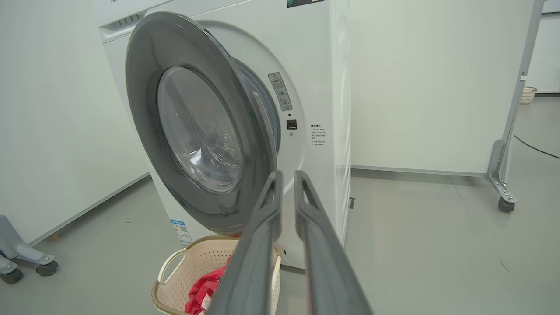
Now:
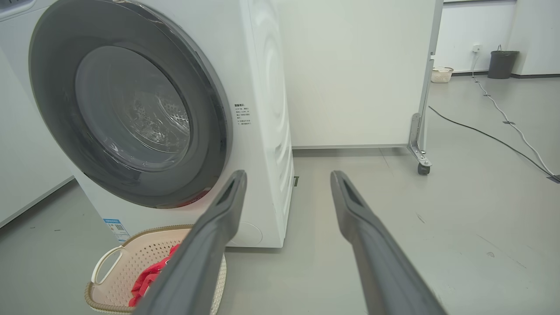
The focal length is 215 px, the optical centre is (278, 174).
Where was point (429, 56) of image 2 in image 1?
[520, 76]
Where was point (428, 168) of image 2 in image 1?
[512, 204]
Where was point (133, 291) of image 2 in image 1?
[190, 294]
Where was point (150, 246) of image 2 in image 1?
[209, 253]
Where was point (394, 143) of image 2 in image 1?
[469, 171]
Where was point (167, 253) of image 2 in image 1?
[224, 261]
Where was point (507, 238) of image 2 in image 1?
out of view
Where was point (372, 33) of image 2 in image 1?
[452, 51]
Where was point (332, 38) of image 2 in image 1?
[405, 56]
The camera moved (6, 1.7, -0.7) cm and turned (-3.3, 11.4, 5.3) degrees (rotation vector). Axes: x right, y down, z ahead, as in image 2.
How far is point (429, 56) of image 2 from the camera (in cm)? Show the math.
Same point in image 1: (520, 76)
Lens distortion: too large to triangulate
Estimated depth ≈ 83.2 cm
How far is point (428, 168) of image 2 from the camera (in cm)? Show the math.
Same point in image 1: (512, 204)
Lens distortion: too large to triangulate
Estimated depth ≈ 93.0 cm
